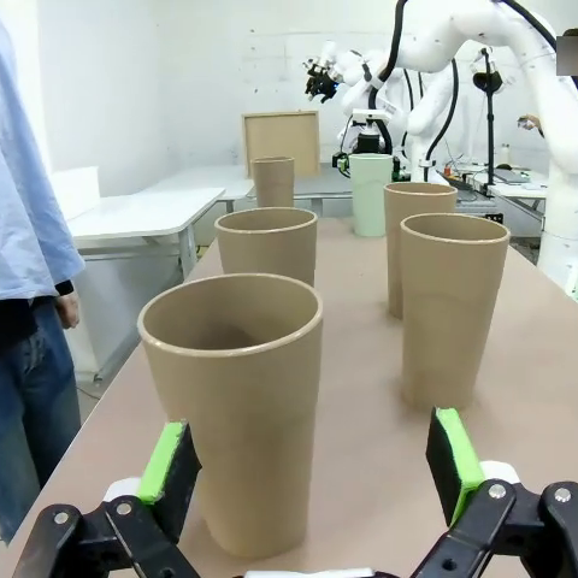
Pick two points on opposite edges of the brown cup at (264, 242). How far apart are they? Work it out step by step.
Actual size ~ 8.2 cm
Endpoints: (217, 239), (315, 247)
Size in the image = sqrt((315 - 217)**2 + (247 - 239)**2) = 98 px
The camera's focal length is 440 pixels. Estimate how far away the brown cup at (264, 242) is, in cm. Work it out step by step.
Depth = focal length * actual size / size in the image = 440 * 8.2 / 98 = 36.8 cm
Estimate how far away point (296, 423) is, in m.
0.205
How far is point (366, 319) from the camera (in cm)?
53.3
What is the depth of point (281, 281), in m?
0.234
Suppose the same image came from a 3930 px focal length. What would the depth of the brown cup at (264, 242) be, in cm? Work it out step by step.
Depth = focal length * actual size / size in the image = 3930 * 8.2 / 98 = 328.8 cm
